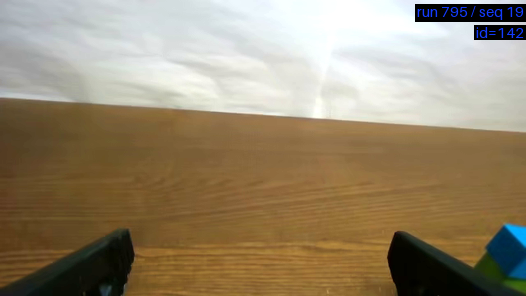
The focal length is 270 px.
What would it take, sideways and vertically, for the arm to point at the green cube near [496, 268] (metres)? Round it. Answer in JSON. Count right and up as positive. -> {"right_m": 0.19, "up_m": -0.11}
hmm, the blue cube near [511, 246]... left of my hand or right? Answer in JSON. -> {"answer": "right"}
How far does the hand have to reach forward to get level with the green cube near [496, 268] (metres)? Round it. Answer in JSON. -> {"answer_m": 0.08}
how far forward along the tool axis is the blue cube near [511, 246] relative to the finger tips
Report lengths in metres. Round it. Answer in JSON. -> {"answer_m": 0.08}
